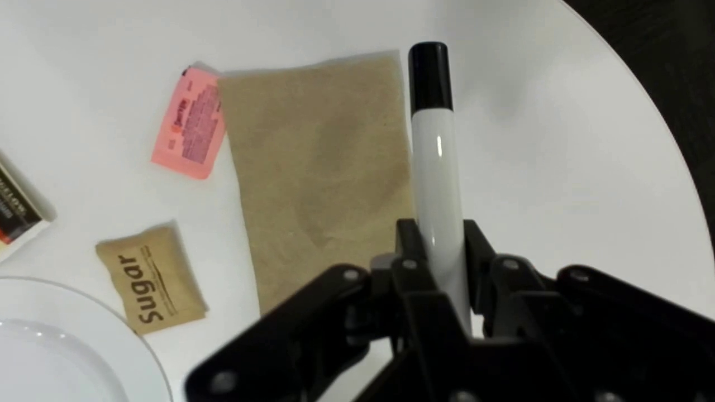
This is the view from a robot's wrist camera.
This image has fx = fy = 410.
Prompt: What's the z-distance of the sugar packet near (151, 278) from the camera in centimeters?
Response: Approximately 25.2 cm

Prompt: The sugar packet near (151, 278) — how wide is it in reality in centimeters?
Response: Approximately 4.6 cm

